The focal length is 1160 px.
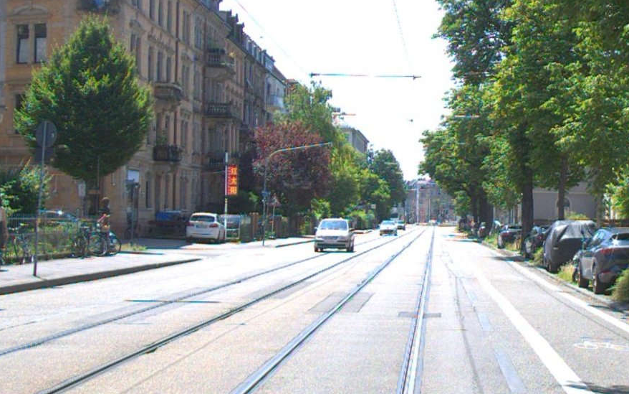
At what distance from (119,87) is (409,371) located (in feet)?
127

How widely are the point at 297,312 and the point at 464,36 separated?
3605cm

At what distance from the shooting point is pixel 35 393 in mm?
10048

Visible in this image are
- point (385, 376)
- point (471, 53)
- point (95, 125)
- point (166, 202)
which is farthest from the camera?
point (166, 202)

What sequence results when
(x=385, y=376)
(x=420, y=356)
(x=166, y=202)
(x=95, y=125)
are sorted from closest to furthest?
(x=385, y=376)
(x=420, y=356)
(x=95, y=125)
(x=166, y=202)

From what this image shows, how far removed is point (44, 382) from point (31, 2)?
56.5 metres

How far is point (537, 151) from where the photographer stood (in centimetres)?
4552

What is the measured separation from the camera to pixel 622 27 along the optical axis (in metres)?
22.7

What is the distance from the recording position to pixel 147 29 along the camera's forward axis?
70.9 metres

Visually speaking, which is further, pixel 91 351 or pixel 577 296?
pixel 577 296

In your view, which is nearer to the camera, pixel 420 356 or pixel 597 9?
pixel 420 356

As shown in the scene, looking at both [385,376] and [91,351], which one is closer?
[385,376]

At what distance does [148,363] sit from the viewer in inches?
470

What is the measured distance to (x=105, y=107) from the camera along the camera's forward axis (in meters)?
48.6

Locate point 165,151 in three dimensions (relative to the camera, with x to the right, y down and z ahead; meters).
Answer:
(-9.00, -2.66, 72.36)

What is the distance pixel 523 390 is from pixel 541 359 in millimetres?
2475

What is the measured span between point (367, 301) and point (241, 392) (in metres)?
11.1

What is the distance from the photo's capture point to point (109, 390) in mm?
10163

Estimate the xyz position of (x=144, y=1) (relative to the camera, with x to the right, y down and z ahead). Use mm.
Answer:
(-9783, -10797, 68842)

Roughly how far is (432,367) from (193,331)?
426 cm

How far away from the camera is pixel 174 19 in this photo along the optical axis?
254 ft

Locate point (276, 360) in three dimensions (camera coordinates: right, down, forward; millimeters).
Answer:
(-393, 1650, 12363)

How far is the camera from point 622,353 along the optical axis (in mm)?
13900
